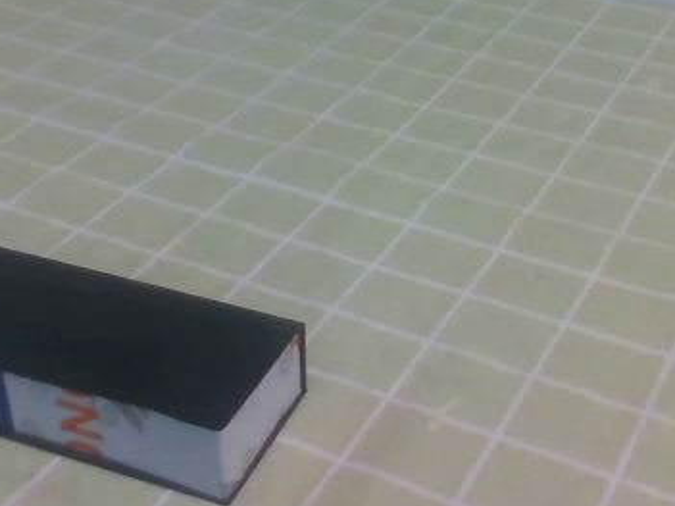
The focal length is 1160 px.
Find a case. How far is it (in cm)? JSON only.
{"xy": [74, 366], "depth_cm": 43.8}
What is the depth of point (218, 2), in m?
0.876
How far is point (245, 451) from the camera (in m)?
0.449
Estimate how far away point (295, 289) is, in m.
0.570
